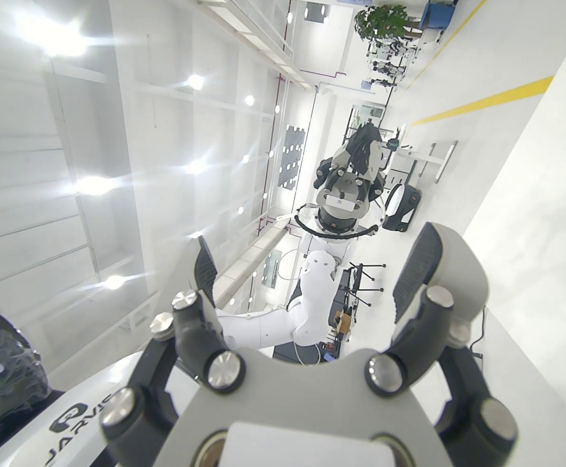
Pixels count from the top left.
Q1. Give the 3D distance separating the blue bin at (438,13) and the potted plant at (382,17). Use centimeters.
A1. 107.5cm.

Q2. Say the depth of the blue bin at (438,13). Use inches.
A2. 126.2in.

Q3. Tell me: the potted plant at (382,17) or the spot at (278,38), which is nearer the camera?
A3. The potted plant at (382,17).

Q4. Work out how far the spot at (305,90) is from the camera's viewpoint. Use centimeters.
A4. 829.2cm.

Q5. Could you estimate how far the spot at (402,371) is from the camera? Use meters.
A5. 0.061m.

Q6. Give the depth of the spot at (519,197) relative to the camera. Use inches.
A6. 14.5in.

